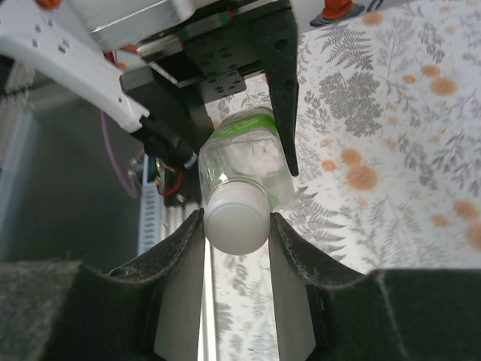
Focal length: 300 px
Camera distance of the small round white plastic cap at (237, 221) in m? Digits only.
0.134

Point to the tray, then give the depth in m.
not in this picture

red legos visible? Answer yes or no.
no

